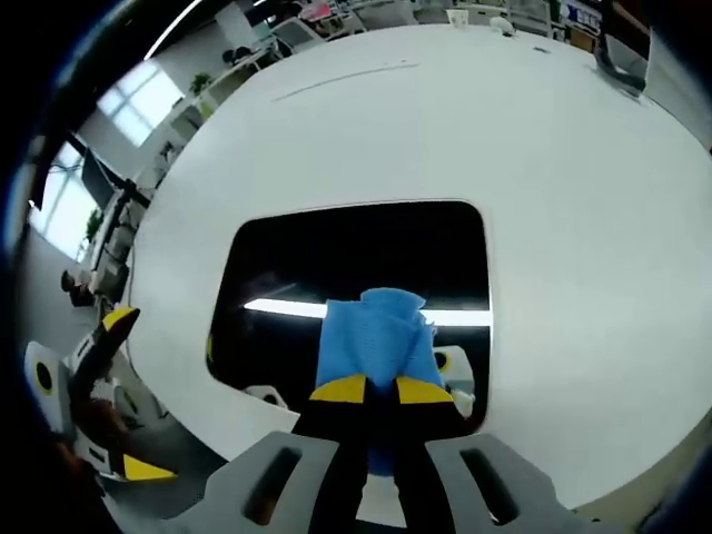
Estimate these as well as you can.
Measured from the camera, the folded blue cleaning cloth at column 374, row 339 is 11 centimetres away.
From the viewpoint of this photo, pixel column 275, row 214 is 21 centimetres away.
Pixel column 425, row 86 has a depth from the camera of 25 centimetres.
